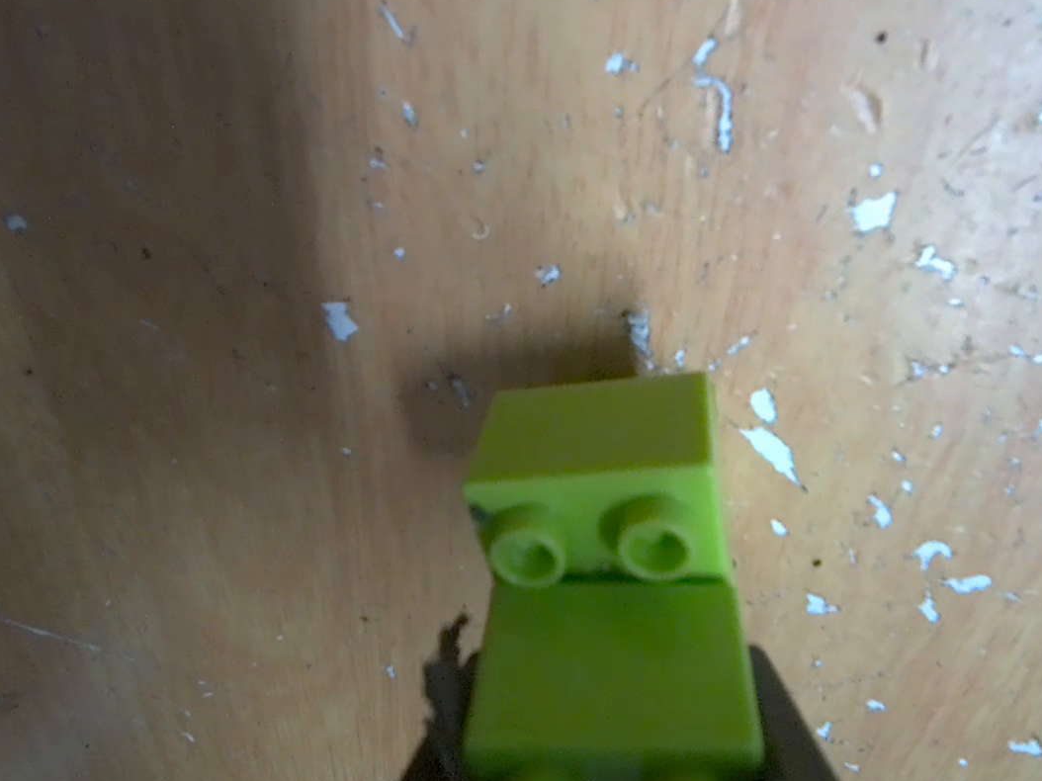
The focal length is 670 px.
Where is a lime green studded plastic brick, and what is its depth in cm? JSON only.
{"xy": [590, 494], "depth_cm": 7.7}
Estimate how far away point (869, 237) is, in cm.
10.0
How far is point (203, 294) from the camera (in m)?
0.112
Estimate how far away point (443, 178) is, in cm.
10.0
